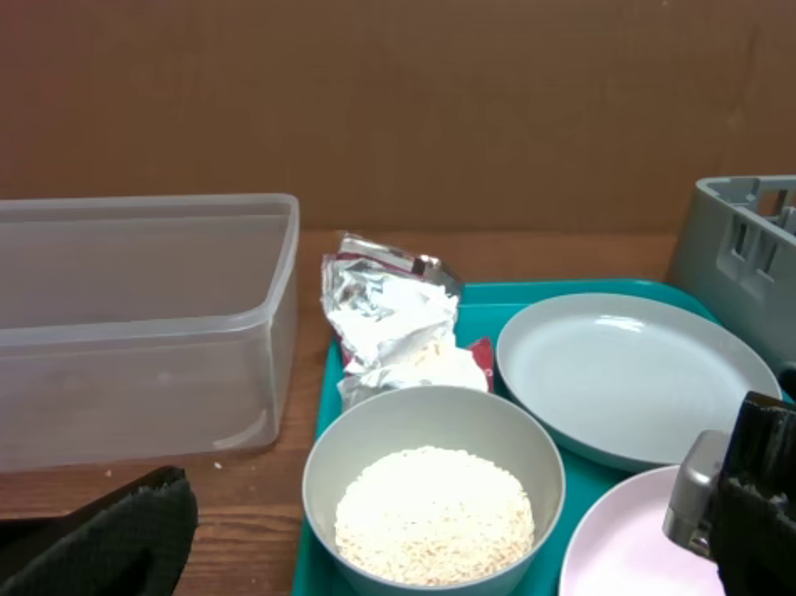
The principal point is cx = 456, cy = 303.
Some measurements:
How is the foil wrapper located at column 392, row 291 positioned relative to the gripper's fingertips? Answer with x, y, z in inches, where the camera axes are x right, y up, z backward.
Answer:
(-1.8, 1.7, -11.5)
